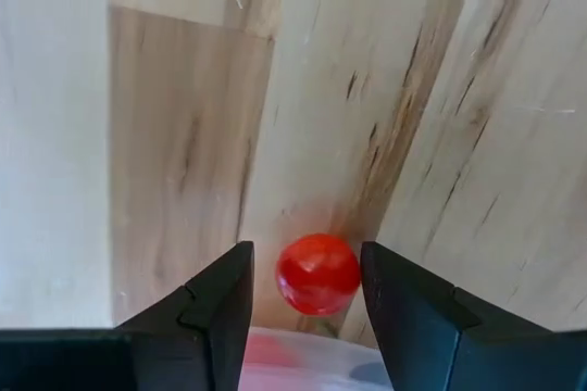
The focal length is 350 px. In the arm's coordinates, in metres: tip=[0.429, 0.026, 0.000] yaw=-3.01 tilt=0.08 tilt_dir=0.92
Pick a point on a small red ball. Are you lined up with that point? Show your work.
Small red ball: at (316, 273)
Spot straight below the gripper: (314, 260)
Error right in the picture ≈ 0.001 m
Error up in the picture ≈ 0.000 m
Picture right, in the arm's axes = (cos(yaw), sin(yaw)) = (cos(-3.01), sin(-3.01)) = (-0.991, -0.131)
Picture up, in the arm's axes = (-sin(yaw), cos(yaw)) = (0.131, -0.991)
Move = error right * picture right + error up * picture up = 0.001 * (-0.991, -0.131) + 0.000 * (0.131, -0.991) = (-0.001, 0.000) m
Goal = tip + move = (0.429, 0.026) + (-0.001, 0.000) = (0.428, 0.026) m
Distance to move = sqrt((-0.001)^2 + 0.000^2) = 0.001 m
Lined up (within 0.02 m)? 0.001 < 0.02, so yes
